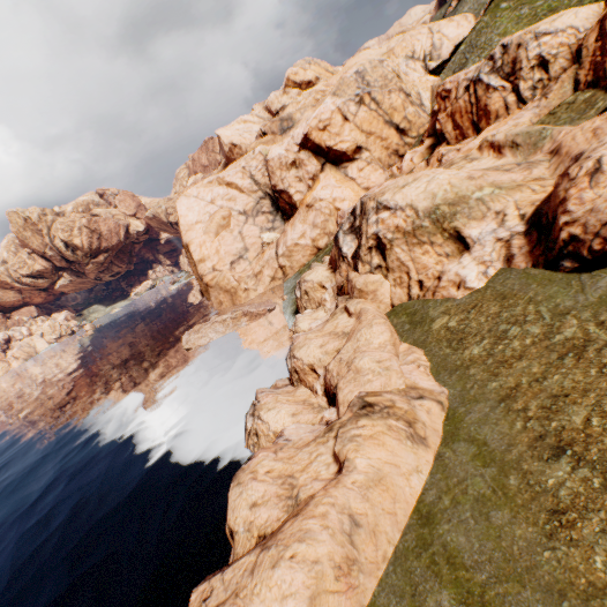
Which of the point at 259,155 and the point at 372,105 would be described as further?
the point at 259,155

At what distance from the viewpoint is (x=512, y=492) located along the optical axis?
458 inches

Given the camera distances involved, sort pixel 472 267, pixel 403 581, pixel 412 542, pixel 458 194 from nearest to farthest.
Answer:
1. pixel 403 581
2. pixel 412 542
3. pixel 472 267
4. pixel 458 194

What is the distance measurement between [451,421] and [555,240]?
1005 centimetres

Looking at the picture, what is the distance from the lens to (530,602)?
9186 millimetres

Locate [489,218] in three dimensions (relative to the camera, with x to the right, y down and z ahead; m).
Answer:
(10.67, -4.84, 22.37)

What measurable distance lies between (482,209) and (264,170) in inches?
1968

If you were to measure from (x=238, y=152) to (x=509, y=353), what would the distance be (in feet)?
225

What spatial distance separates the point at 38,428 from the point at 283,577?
52065 mm

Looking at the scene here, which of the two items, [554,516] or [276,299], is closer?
[554,516]

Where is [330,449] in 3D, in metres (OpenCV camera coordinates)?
(1.02, 5.75, 14.31)

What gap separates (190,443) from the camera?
2629 centimetres

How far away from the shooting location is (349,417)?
47.5 feet

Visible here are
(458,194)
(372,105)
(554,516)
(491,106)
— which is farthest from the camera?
(372,105)

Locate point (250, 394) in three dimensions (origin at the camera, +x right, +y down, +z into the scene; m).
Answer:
(-4.31, 7.34, 29.19)

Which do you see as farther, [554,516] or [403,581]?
[403,581]

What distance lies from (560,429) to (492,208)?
1413cm

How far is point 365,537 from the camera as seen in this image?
1026 centimetres

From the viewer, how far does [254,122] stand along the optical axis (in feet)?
265

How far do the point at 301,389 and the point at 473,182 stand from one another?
56.5 ft

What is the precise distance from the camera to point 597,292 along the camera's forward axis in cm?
1580

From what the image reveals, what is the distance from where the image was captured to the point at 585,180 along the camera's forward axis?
17.0 metres

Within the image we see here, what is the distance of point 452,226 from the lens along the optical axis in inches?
935
